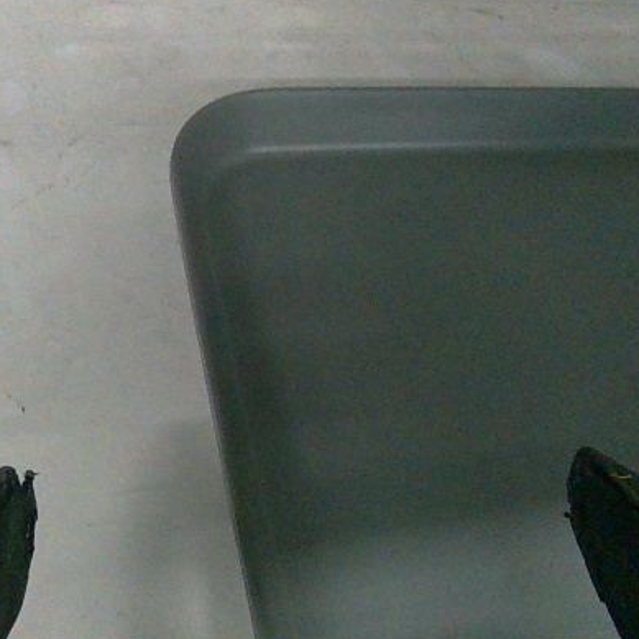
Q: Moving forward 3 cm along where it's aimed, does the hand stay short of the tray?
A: yes
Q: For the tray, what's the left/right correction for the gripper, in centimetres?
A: right by 5.0
